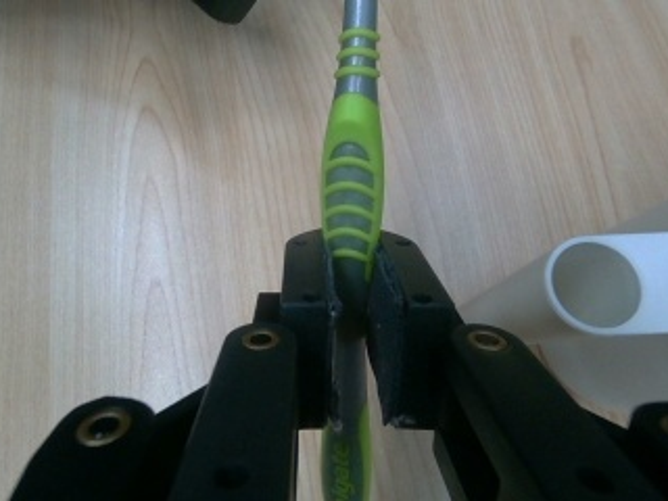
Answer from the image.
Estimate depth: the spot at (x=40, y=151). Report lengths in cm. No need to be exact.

Somewhere near 21 centimeters.

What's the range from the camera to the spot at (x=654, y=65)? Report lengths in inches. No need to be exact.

Roughly 10 inches.

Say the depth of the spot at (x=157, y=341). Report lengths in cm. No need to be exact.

The camera is 19 centimeters from the spot at (x=157, y=341).

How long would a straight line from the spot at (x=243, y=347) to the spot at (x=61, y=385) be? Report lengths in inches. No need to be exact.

I'd say 6 inches.

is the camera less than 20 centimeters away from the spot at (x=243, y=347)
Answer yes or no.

yes

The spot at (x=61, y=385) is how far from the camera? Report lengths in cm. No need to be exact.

Depth: 18 centimeters.

